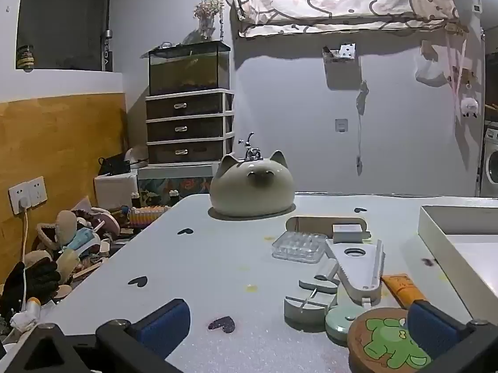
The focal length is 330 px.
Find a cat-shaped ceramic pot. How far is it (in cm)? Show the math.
Pixel: (252, 186)
Endpoints: (210, 188), (293, 181)
Apparent span = √((293 − 210)² + (188 − 181)²) = 83 px
True span ≈ 17.1 cm
Distance = focal length × true span ÷ apparent span = 330 × 17.1 ÷ 83 = 68.0 cm
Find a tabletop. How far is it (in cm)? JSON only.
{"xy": [211, 257], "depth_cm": 48.7}
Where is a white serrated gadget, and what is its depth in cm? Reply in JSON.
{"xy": [362, 265], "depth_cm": 45.4}
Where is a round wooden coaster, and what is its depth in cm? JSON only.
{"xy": [384, 349], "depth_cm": 27.2}
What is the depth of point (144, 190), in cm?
121.4
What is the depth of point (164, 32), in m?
1.25
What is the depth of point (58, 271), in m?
0.72
